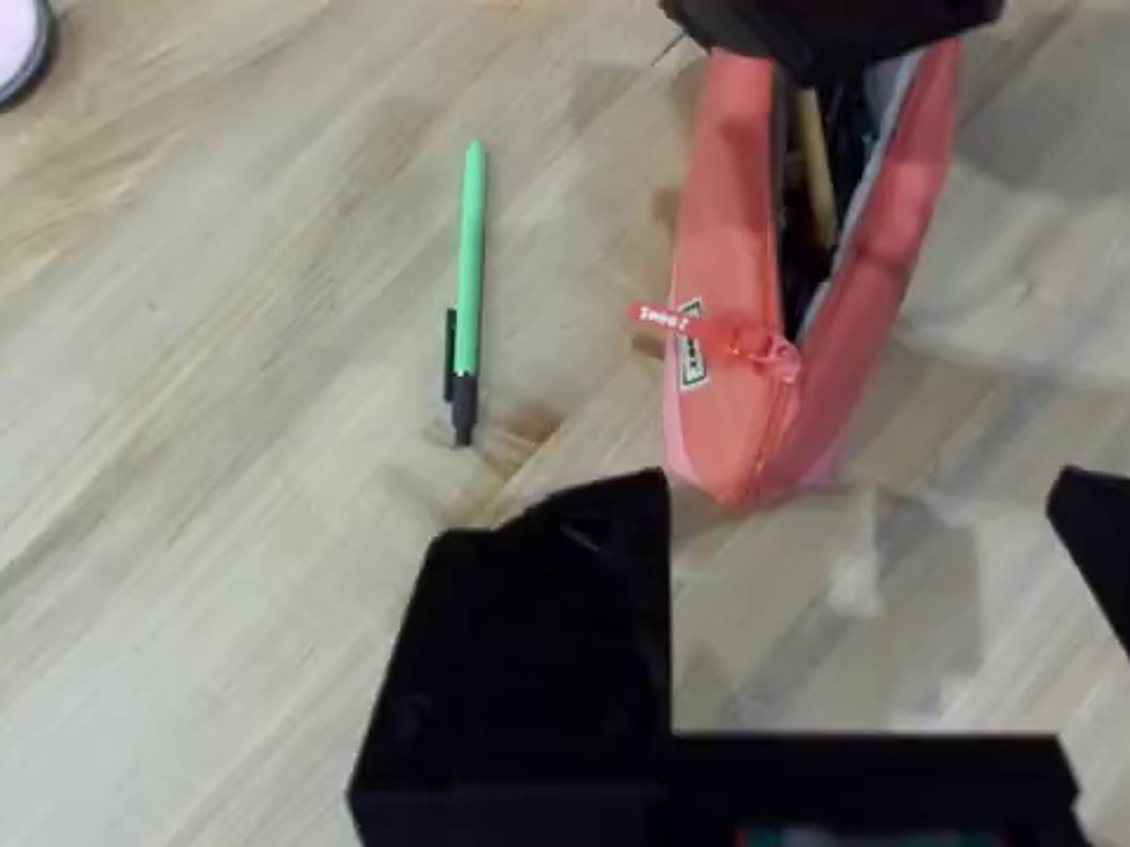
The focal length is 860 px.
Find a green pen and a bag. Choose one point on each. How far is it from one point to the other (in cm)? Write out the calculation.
Green pen: pixel (462, 389), depth ≈ 38.5 cm
Bag: pixel (801, 219), depth ≈ 36.4 cm
Difference in the image plane ≈ 16.5 cm
Depth difference = 38.5 - 36.4 = 2.1 cm
Distance = sqrt(difference in the image plane^2 + depth difference^2) = sqrt(16.5^2 + 2.1^2) = 16.6 cm
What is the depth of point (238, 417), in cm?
39.0
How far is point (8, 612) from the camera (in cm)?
37.5
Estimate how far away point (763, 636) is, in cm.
38.3
